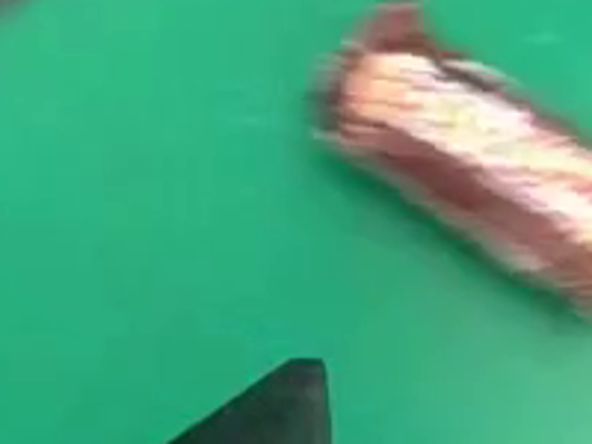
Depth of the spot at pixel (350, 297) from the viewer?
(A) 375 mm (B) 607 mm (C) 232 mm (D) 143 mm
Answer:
(C)
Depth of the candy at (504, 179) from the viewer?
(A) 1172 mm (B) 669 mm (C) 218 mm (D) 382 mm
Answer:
(C)
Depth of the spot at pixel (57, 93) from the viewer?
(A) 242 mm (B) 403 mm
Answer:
(A)
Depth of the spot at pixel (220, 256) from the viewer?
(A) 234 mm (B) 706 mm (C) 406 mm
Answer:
(A)
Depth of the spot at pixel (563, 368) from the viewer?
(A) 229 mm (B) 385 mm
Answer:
(A)
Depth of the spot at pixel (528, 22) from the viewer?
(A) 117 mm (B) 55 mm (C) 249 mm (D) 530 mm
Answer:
(C)
